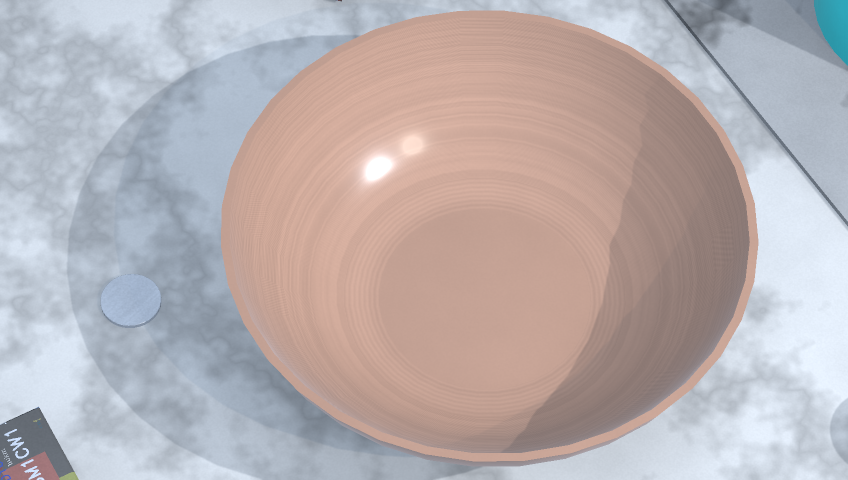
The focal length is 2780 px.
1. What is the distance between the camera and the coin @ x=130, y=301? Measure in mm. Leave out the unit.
984
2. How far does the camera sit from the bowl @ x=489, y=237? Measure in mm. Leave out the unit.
999
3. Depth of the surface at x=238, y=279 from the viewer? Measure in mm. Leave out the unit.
935
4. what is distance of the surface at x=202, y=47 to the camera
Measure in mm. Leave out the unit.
1048
